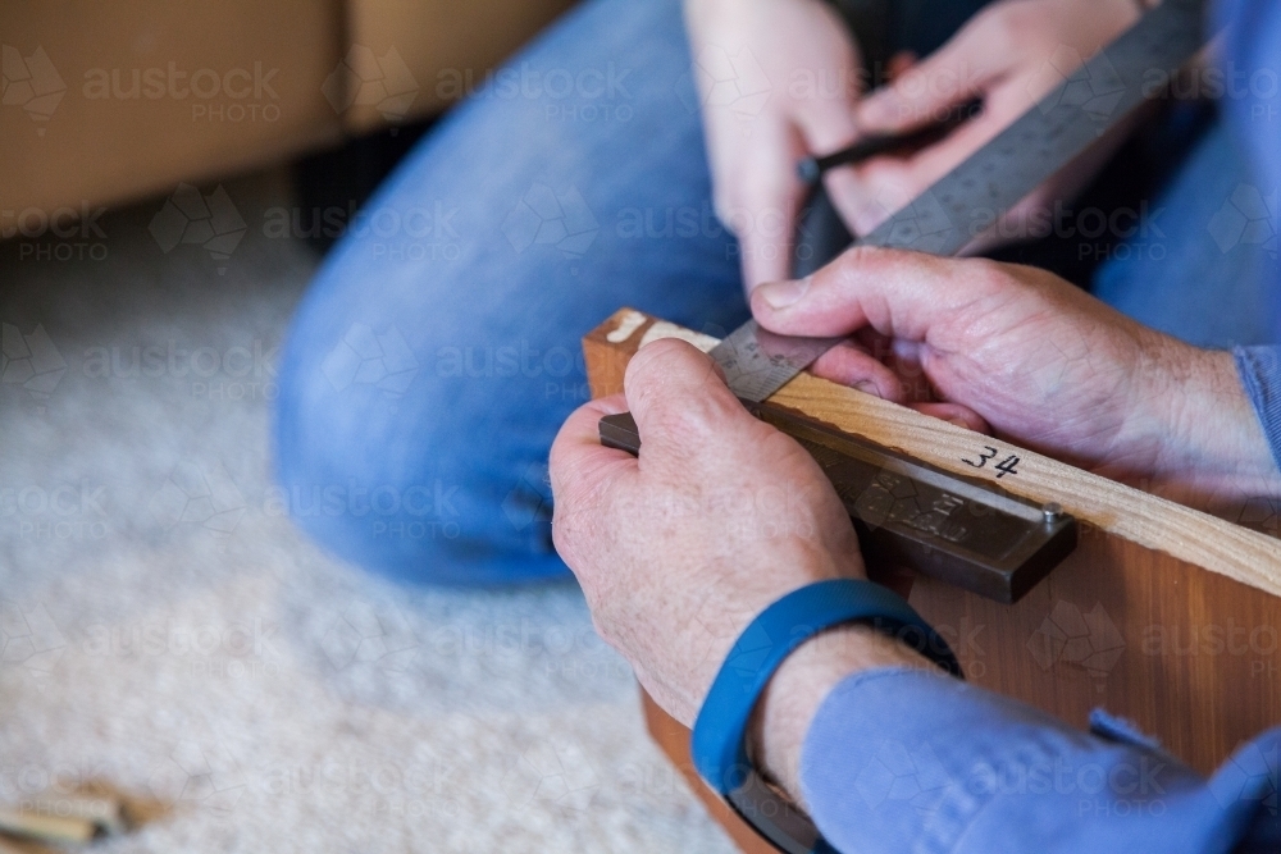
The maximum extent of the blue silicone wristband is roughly 6.6 centimeters.
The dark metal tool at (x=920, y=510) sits 49.7 centimeters from the camera.
